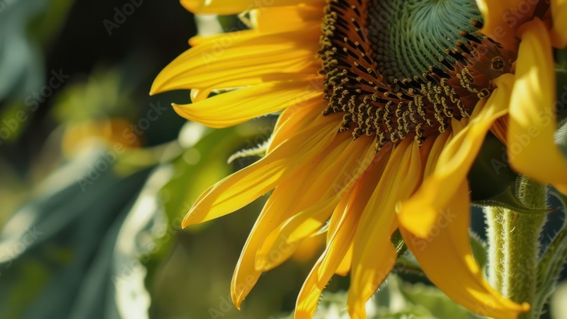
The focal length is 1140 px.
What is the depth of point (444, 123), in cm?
40.2
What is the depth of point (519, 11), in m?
0.361
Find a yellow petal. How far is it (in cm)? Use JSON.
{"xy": [269, 224], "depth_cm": 40.6}
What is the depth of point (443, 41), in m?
0.425
